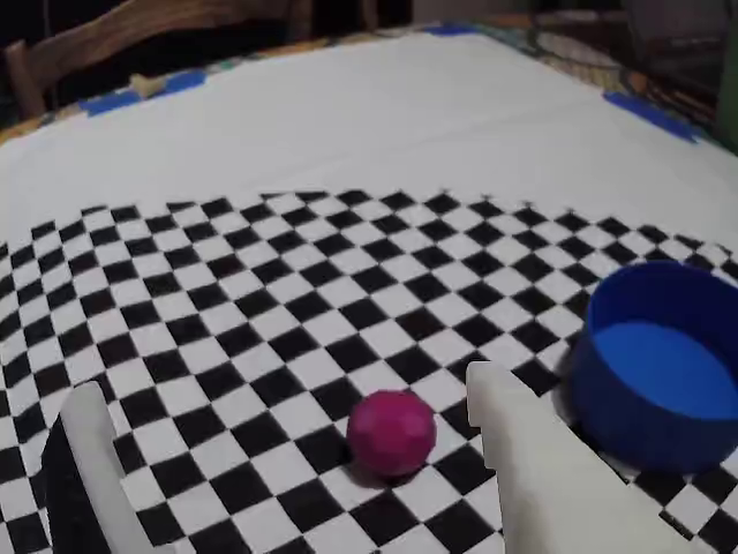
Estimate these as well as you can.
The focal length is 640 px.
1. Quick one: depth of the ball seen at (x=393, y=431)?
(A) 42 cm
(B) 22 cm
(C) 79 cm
B
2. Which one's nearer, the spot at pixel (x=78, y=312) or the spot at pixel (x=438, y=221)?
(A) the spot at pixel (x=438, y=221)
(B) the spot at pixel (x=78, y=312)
B
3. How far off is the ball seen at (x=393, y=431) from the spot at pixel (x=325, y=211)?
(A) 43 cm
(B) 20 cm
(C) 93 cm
B
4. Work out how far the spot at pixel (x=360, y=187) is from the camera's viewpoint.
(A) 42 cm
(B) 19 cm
A
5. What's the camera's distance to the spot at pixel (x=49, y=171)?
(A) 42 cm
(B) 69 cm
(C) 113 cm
A
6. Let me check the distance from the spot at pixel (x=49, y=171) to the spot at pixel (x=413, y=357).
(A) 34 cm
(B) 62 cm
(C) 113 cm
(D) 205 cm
A
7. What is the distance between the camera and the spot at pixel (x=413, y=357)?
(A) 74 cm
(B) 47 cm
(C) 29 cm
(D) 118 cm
C
